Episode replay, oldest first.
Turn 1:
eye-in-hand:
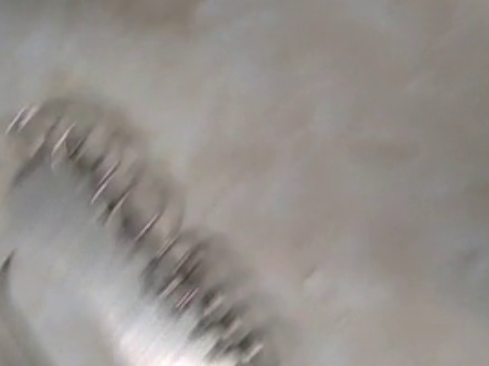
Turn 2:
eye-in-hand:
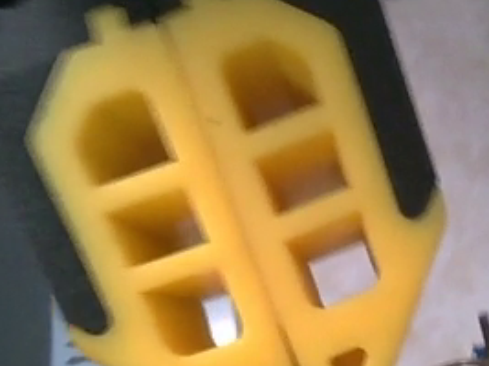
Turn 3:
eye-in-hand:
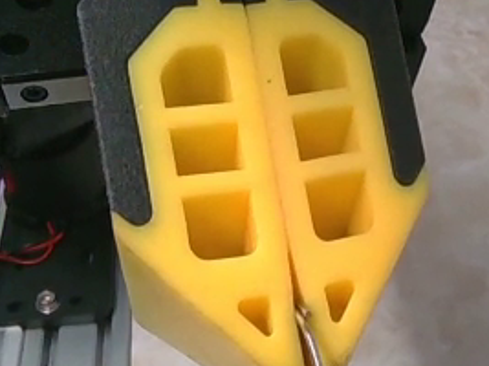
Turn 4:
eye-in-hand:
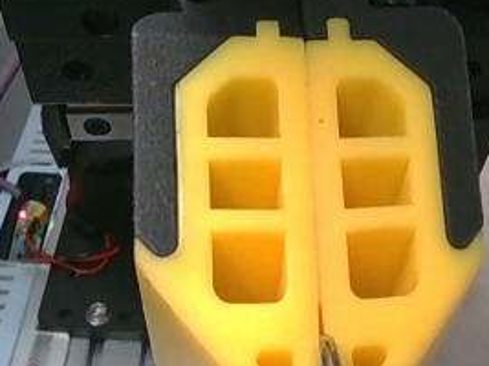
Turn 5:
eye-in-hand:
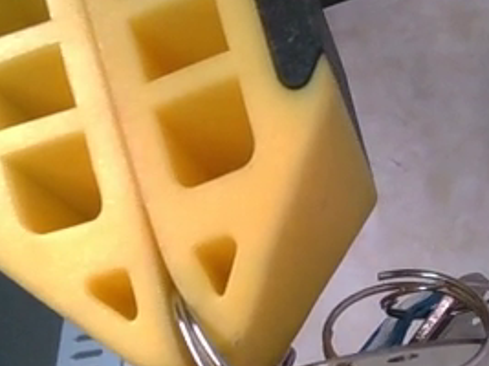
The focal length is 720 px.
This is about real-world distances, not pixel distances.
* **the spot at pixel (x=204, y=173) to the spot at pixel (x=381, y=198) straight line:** 13.6 inches
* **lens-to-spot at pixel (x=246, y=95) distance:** 3.2 inches
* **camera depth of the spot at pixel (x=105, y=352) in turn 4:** 16.8 inches
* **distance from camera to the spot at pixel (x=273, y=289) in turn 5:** 3.3 inches
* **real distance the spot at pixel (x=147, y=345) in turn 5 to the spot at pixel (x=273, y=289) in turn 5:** 0.6 inches
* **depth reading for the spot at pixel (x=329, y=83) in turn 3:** 4.9 inches
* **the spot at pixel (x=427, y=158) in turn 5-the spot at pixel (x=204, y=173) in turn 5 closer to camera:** the spot at pixel (x=204, y=173) in turn 5
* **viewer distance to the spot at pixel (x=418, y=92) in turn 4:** 4.4 inches
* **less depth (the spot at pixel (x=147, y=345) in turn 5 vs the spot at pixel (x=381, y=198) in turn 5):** the spot at pixel (x=147, y=345) in turn 5
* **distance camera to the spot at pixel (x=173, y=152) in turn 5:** 3.3 inches
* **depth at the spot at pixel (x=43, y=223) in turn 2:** 3.6 inches
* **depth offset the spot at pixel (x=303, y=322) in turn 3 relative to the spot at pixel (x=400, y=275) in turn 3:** -13.3 inches
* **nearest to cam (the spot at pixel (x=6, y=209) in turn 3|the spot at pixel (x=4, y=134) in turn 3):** the spot at pixel (x=4, y=134) in turn 3
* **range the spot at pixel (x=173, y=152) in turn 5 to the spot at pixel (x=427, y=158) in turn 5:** 14.6 inches
